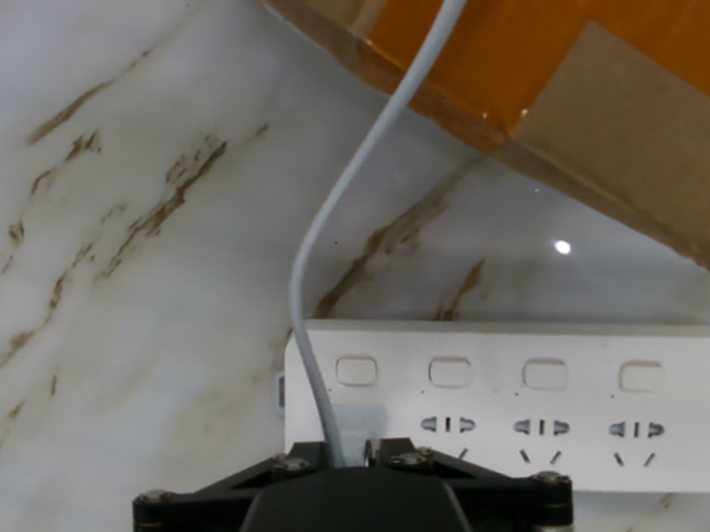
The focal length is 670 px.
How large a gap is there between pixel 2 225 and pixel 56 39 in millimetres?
93

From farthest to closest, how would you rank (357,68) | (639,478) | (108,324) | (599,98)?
(108,324) → (639,478) → (357,68) → (599,98)

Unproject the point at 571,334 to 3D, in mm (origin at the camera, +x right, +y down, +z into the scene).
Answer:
(98, 31, 303)

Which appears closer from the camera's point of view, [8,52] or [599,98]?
[599,98]

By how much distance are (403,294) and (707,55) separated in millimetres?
190

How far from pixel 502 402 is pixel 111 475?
20.4 cm

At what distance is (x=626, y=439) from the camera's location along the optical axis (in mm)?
307

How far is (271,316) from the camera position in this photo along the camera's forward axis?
0.33 meters

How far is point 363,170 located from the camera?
0.32 metres

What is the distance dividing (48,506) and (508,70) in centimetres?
32.2

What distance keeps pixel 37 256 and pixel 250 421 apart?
0.13m

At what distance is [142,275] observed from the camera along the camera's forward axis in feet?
1.09

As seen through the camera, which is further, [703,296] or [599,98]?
[703,296]

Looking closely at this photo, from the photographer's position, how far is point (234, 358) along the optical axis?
1.104ft

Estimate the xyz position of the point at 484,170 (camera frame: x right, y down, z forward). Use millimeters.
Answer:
(62, -45, 319)

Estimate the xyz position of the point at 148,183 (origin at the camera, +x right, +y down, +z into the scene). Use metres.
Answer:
(-0.099, -0.039, 0.324)

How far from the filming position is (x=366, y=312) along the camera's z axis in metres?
0.33

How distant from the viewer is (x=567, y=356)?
30.1 centimetres

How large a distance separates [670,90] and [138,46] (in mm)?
239

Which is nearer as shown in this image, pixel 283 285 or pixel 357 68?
pixel 357 68

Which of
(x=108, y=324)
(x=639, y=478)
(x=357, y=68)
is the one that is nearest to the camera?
(x=357, y=68)

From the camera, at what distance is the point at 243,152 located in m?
0.32

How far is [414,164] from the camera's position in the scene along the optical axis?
0.32 m
